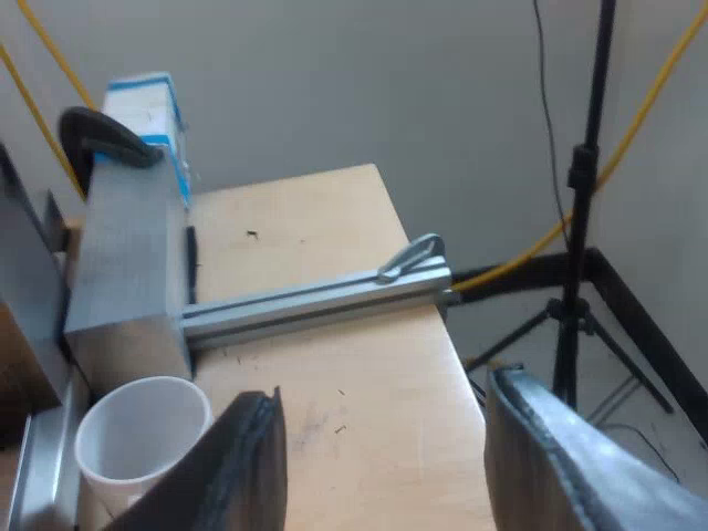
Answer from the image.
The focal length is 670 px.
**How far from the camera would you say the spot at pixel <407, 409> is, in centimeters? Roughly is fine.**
53 cm

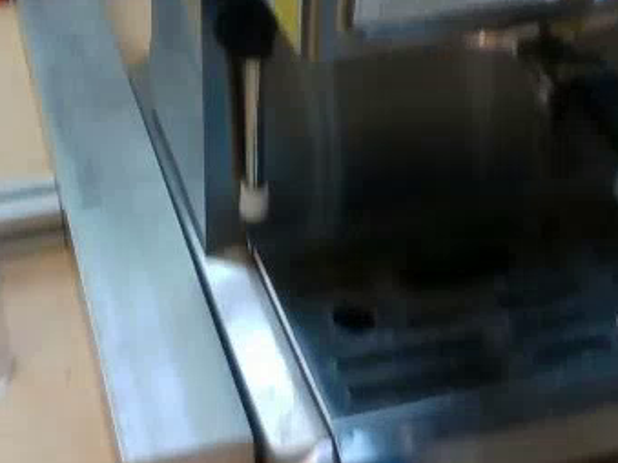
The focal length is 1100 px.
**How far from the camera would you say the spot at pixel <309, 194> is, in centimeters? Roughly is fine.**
49 cm

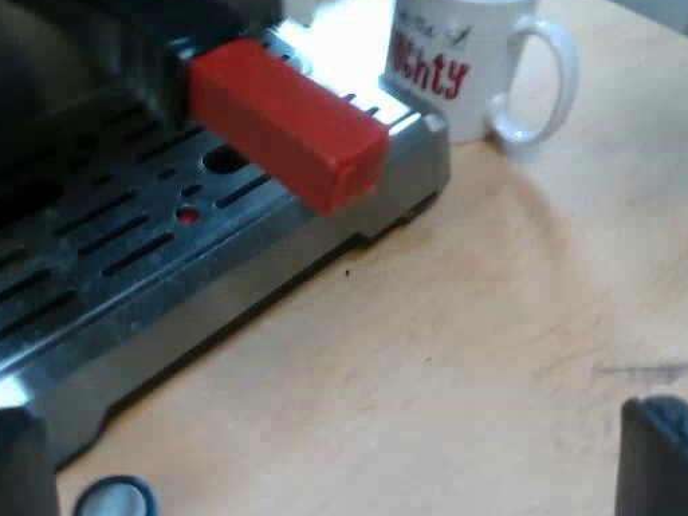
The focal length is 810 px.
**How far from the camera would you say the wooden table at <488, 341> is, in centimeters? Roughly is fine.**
40 cm

